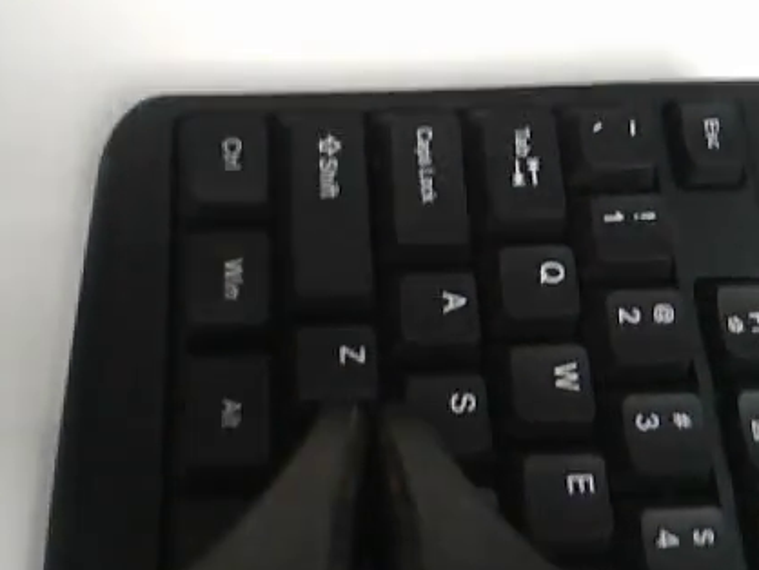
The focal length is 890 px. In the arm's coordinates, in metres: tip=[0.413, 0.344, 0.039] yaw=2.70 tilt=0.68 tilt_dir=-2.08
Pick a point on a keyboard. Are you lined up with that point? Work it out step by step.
Keyboard: at (325, 193)
Spot straight below the gripper: (346, 527)
Gap right in the picture ≈ -0.006 m
Gap up in the picture ≈ 0.060 m
Picture right, in the arm's axes = (cos(yaw), sin(yaw)) = (cos(2.70), sin(2.70)) = (-0.904, 0.427)
Picture up, in the arm's axes = (-sin(yaw), cos(yaw)) = (-0.427, -0.904)
Move = gap right · picture right + gap up · picture up = -0.006 · (-0.904, 0.427) + 0.060 · (-0.427, -0.904) = (-0.020, -0.057) m
Target = tip + move = (0.413, 0.344) + (-0.020, -0.057) = (0.393, 0.287) m
Length of the move = √((-0.020)² + (-0.057)²) = 0.060 m
Lined up (within 0.02 m)? 0.060 ≥ 0.02, so no
